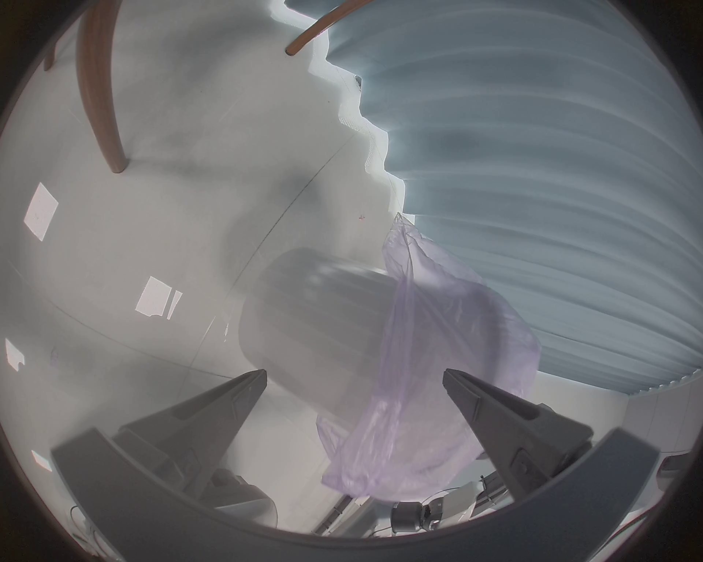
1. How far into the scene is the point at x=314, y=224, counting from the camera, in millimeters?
Maybe 487 mm.
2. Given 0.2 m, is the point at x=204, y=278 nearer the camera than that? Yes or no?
No
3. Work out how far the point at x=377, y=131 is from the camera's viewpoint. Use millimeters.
Its depth is about 535 mm.
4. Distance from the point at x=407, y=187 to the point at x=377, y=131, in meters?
Around 0.258 m, point to point.
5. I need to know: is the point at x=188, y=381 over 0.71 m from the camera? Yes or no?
No
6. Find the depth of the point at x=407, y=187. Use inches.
It's roughly 28.1 in from the lens.
